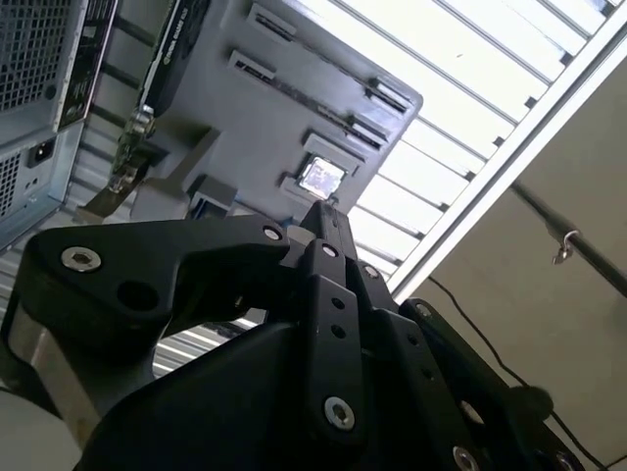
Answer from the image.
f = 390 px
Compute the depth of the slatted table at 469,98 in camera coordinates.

approximately 13.3 inches

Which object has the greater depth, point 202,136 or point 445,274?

point 445,274

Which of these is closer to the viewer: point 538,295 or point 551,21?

point 551,21

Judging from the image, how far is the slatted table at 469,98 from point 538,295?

approximately 55.8 inches

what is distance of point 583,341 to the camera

approximately 64.1 inches

